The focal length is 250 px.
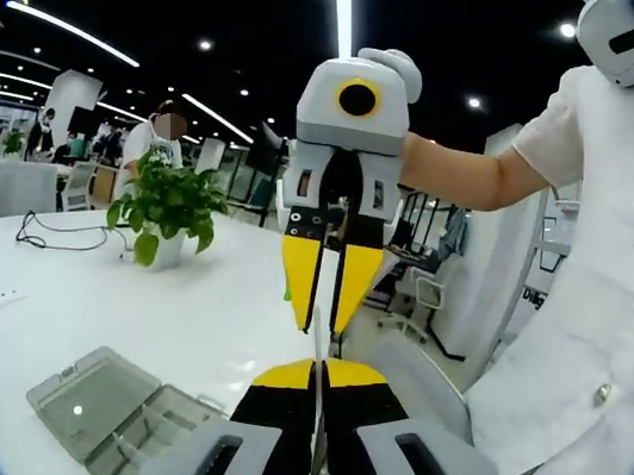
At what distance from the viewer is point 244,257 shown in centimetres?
97.5

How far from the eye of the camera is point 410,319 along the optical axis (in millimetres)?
2800

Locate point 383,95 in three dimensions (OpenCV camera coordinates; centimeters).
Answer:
(4.0, -8.6, 13.1)

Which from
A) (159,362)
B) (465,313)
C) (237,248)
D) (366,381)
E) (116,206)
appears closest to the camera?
(366,381)

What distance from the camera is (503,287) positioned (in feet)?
5.583

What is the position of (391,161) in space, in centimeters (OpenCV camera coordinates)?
(5.3, -5.4, 16.7)

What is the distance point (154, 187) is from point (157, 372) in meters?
0.464

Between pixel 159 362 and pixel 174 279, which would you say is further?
pixel 174 279

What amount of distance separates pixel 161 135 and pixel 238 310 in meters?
1.347

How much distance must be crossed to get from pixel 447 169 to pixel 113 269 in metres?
0.722

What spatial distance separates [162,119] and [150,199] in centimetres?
110.7

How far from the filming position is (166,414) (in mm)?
198

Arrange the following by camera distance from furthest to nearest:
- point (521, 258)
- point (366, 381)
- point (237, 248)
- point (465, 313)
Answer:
point (465, 313) > point (521, 258) > point (237, 248) > point (366, 381)

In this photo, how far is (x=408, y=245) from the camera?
361.0cm

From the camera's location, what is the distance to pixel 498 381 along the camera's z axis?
14.5 cm

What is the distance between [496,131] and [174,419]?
155.10 inches

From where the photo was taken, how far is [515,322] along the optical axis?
4.223 feet

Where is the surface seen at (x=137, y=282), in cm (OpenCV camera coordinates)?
(-42.0, 10.1, 47.2)

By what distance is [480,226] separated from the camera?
7.407 ft

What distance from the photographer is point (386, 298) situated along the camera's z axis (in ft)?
9.637

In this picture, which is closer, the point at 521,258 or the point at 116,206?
the point at 116,206

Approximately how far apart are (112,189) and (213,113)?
100.85 inches

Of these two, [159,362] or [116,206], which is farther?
[116,206]
